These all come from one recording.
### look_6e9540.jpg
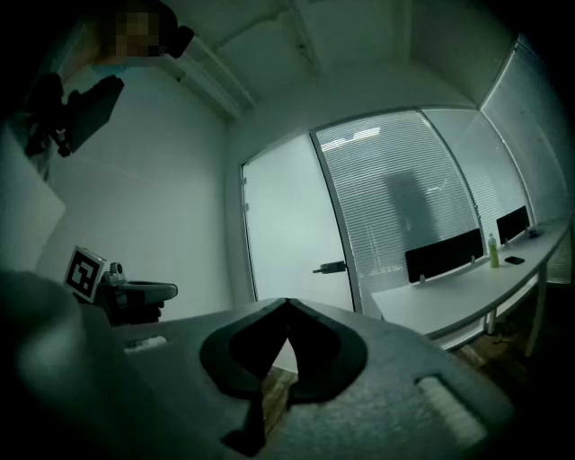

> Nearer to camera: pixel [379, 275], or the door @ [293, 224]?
Pixel [379, 275].
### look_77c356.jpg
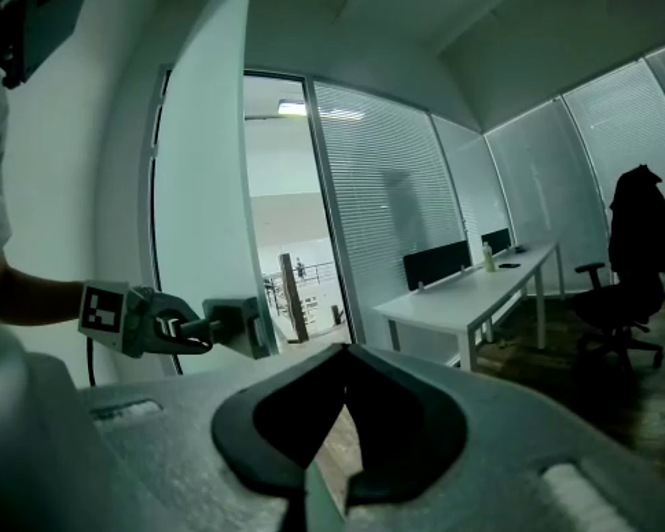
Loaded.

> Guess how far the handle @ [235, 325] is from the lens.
26.4 cm.
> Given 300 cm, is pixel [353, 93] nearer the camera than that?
Yes.
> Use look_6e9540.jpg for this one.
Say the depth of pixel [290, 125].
128.3 cm.
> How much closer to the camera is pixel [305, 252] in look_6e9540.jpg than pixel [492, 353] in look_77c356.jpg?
34.4 cm.
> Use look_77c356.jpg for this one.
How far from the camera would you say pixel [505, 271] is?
109.4 cm.
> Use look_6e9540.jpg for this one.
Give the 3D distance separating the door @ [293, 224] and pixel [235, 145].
141.3 cm.
